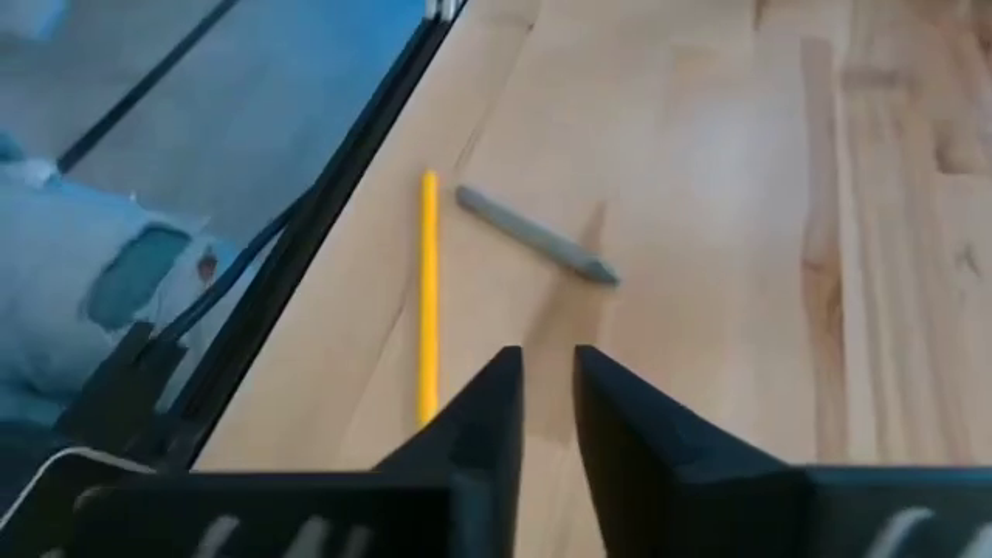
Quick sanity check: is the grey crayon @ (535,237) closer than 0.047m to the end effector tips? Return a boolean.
False
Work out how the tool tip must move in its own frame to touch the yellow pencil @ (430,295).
0.042m to the left, 0.024m down, 0.098m forward
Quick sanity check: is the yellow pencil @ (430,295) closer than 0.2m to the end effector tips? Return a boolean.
True
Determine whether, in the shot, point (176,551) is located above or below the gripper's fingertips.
Below
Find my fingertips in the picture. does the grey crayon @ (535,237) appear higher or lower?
Higher
